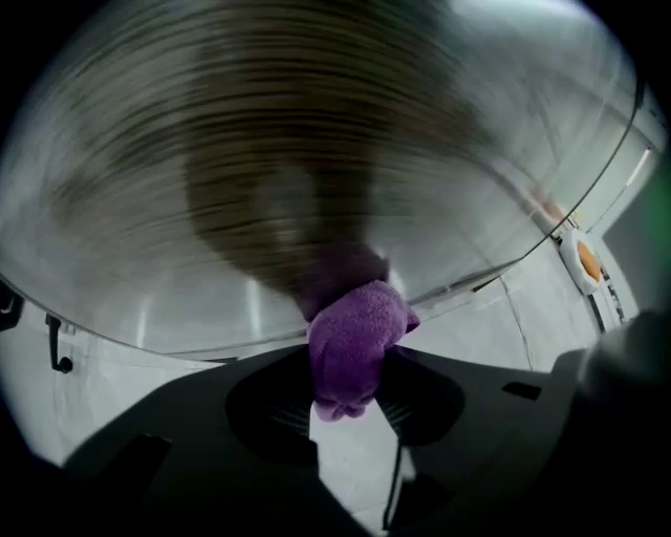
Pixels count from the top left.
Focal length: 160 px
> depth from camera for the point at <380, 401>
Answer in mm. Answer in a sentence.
The point at <380, 401> appears at a camera distance of 81 mm.
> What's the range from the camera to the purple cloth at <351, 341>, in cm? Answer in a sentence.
The purple cloth at <351, 341> appears at a camera distance of 7.5 cm.
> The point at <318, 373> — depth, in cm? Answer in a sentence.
In camera coordinates, the point at <318, 373> has a depth of 7.9 cm.
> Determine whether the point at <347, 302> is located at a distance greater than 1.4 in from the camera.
yes
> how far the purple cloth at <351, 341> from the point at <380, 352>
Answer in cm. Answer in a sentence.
In the real scene, the purple cloth at <351, 341> and the point at <380, 352> are separated by 1.6 cm, point to point.
